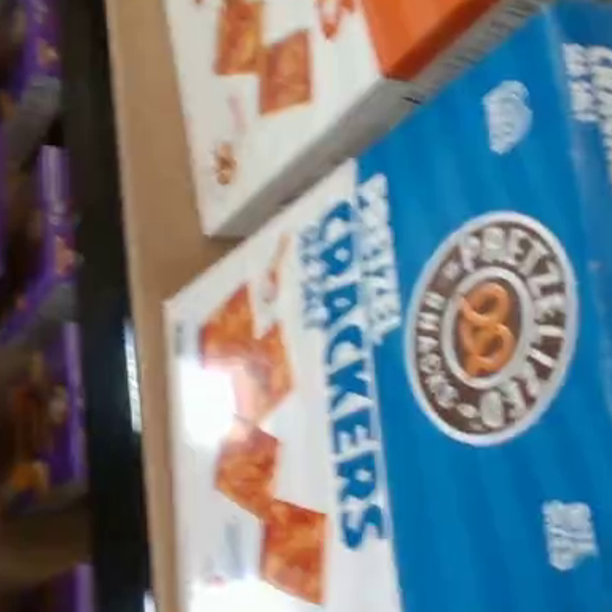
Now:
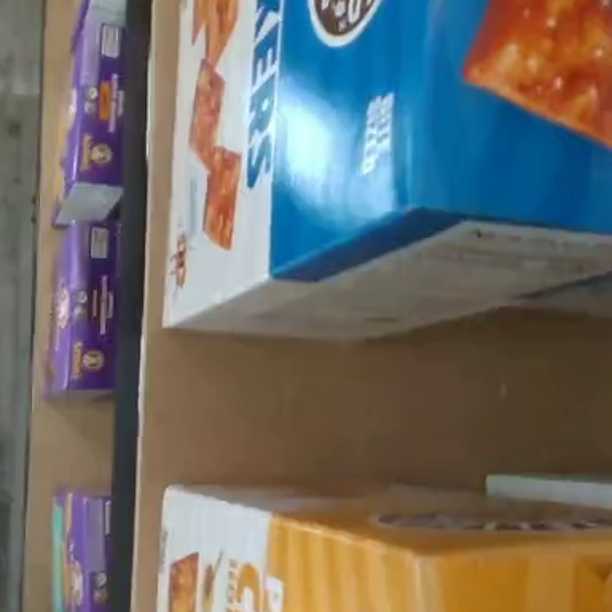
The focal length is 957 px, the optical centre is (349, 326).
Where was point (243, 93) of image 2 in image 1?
[317, 457]
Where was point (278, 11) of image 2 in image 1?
[366, 396]
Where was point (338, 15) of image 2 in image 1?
[467, 416]
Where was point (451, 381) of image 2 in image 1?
out of view
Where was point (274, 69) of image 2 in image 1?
[373, 446]
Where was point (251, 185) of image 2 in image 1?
[351, 546]
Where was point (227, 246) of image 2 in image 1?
[314, 600]
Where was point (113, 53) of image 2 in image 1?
out of view
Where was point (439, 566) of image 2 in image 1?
out of view
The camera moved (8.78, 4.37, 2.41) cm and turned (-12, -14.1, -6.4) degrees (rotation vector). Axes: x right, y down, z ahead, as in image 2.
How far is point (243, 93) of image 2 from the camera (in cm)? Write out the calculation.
Same point in image 1: (317, 457)
Lens distortion: small
Without the rotation = (317, 457) rotated by (12, 14.1, 6.4) degrees = (552, 265)
Parallax in x = 552 − 243 = 309 px
Pixels from centre = 552 − 349 = 203 px
Depth = (focal length × move right − pixels from centre × move ahead) ÷ parallax = (957 × 8.78 − 203 × 2.41) ÷ 309 = (8402.46 − 489.23) ÷ 309 = 7913.23 ÷ 309 = 25.6 cm
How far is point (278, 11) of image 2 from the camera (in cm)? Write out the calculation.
Same point in image 1: (366, 396)
Lens distortion: small
Without the rotation = (366, 396) rotated by (12, 14.1, 6.4) degrees = (612, 208)
Parallax in x = 612 − 278 = 334 px
Pixels from centre = 612 − 349 = 263 px
Depth = (focal length × move right − pixels from centre × move ahead) ÷ parallax = (957 × 8.78 − 263 × 2.41) ÷ 334 = (8402.46 − 633.83) ÷ 334 = 7768.63 ÷ 334 = 23.3 cm
